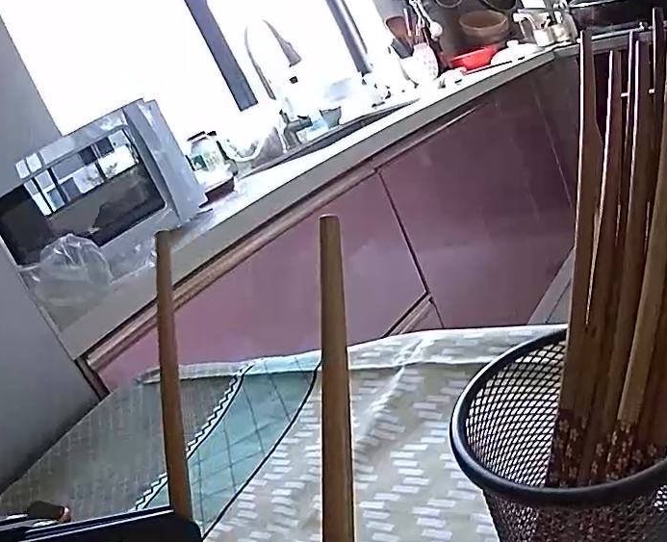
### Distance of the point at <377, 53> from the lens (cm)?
236.1 centimetres

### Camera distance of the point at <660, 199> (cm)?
17.1 centimetres

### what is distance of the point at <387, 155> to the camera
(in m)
1.258 metres

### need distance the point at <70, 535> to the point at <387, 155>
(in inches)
46.5 inches

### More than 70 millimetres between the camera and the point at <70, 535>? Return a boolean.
true

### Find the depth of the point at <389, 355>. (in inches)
16.5 inches

